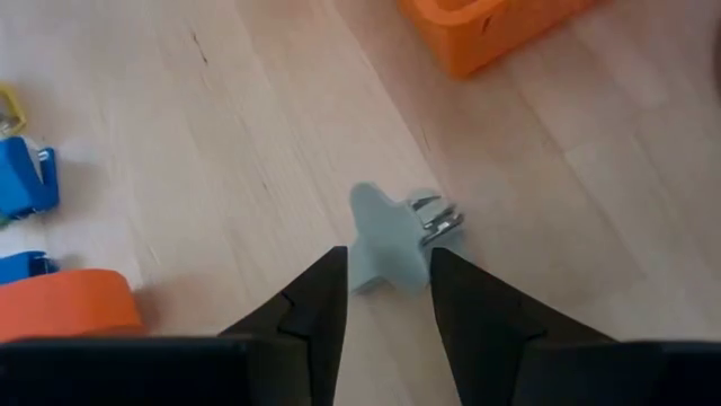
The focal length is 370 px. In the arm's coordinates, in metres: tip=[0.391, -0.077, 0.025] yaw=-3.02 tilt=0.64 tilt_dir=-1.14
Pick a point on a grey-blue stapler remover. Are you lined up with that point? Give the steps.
Grey-blue stapler remover: pixel (388, 239)
Where the gripper would land if it went straight down: (405, 272)
Offset right in the picture: about -0.006 m
Offset up in the picture: about 0.013 m
Picture right, in the arm's axes = (cos(yaw), sin(yaw)) = (cos(-3.02), sin(-3.02)) = (-0.993, -0.121)
Picture up, in the arm's axes = (-sin(yaw), cos(yaw)) = (0.121, -0.993)
Move = offset right * picture right + offset up * picture up = -0.006 * (-0.993, -0.121) + 0.013 * (0.121, -0.993) = (0.008, -0.012) m
Target = tip + move = (0.391, -0.077) + (0.008, -0.012) = (0.399, -0.089) m
Length of the move = sqrt(0.008^2 + (-0.012)^2) = 0.014 m
Lined up (within 0.02 m)? 0.014 < 0.02, so yes
